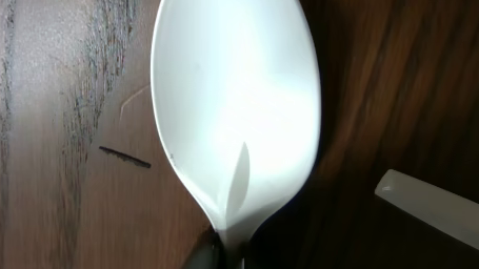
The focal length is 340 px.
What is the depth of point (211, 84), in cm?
8.2
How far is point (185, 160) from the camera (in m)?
0.09
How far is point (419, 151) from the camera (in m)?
0.09
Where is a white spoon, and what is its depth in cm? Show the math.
Position in the image: (237, 81)
Opposite edges: (153, 96), (319, 96)
Size in the image = 319 - 153 = 166 px
True size ≈ 4.0 cm
Depth = focal length · true size / size in the image = 340 · 4.0 / 166 = 8.2 cm
